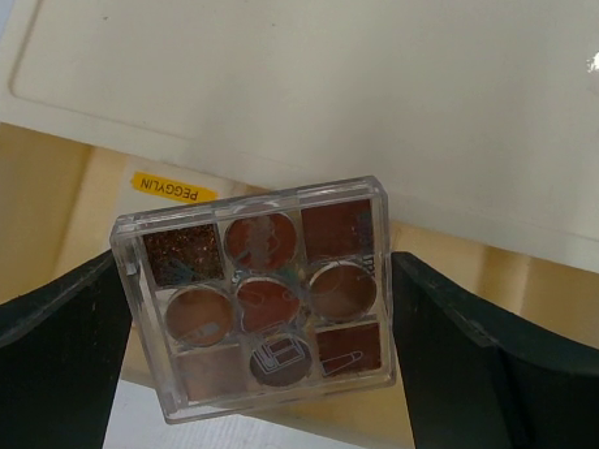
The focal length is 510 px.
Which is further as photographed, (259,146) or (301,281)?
(259,146)

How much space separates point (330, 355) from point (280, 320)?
18mm

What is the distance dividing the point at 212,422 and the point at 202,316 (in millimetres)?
286

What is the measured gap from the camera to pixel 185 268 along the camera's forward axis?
12.9cm

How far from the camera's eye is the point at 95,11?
172 millimetres

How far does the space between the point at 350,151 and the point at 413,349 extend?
0.069 metres

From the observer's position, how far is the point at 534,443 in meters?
0.066

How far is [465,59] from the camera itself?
16.7 centimetres

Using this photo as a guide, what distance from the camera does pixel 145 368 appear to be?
17.4 cm

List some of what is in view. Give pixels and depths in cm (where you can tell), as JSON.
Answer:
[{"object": "clear square palette", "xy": [257, 297]}, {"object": "beige drawer box", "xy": [327, 40], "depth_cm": 16.9}]

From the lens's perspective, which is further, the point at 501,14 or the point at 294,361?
the point at 501,14

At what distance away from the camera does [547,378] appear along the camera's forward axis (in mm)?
62

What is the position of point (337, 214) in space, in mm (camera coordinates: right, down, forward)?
(10, -3, 128)

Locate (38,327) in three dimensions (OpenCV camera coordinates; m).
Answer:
(-0.046, 0.018, 0.088)

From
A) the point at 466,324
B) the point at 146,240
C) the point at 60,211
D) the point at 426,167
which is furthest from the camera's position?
the point at 60,211

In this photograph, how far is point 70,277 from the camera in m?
0.115

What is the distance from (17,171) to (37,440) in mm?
129

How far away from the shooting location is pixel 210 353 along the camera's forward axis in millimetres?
139
